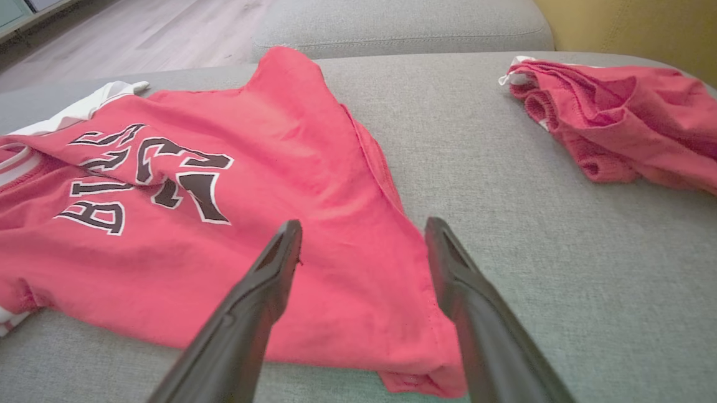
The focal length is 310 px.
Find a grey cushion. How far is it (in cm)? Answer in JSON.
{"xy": [367, 5], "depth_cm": 54.8}
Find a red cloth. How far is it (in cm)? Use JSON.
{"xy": [639, 123], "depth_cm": 17.1}
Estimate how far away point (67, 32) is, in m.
1.847
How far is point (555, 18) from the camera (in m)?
0.532
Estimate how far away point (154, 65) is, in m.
1.356
